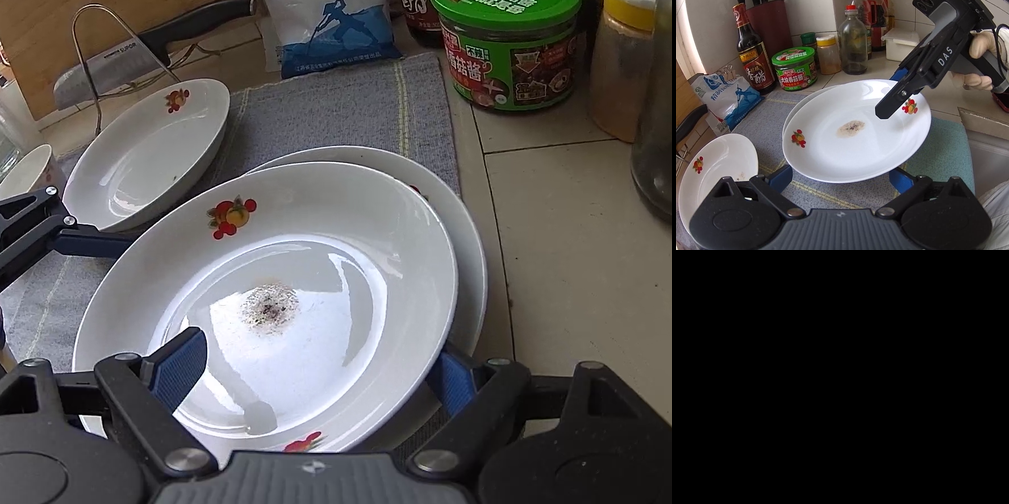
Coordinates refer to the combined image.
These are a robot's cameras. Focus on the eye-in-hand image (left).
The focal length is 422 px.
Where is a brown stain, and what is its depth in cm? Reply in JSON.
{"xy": [272, 293], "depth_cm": 19.3}
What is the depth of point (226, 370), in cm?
17.4
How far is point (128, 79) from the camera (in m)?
0.425
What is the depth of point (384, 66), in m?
0.332
